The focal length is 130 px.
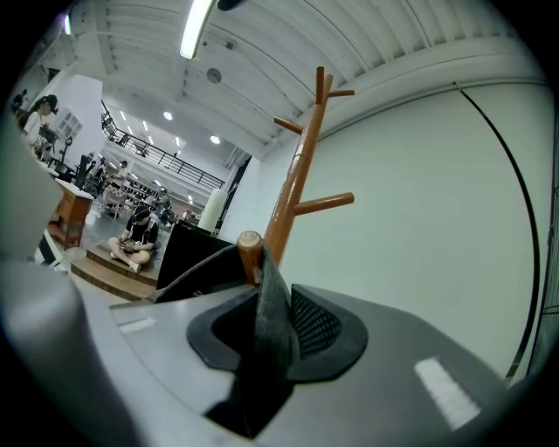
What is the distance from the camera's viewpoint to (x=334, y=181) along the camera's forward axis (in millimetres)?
1085

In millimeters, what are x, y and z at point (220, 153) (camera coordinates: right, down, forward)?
(-2985, -3348, 5820)

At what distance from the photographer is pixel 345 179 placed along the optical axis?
99.2 centimetres

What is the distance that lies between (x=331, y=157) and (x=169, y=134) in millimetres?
7967

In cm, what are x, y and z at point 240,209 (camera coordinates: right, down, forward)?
(-72.4, -19.0, 232.7)

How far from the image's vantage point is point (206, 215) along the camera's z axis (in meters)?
0.455

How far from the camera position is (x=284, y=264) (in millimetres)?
1194

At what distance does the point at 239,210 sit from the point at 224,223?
1002 mm

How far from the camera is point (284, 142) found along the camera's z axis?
1906mm

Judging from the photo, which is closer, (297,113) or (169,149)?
(297,113)

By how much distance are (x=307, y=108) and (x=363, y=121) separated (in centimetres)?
81.2

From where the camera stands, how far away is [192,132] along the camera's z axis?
184.51 inches

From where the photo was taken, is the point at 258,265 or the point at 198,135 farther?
the point at 198,135

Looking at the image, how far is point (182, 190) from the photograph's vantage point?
19.719 ft

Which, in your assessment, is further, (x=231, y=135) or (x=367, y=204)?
(x=231, y=135)

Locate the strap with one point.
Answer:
(266, 306)

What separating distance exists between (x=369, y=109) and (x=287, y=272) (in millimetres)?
1787

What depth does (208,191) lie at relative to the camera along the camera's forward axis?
251.26 inches

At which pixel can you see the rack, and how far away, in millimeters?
(297, 182), 187 millimeters
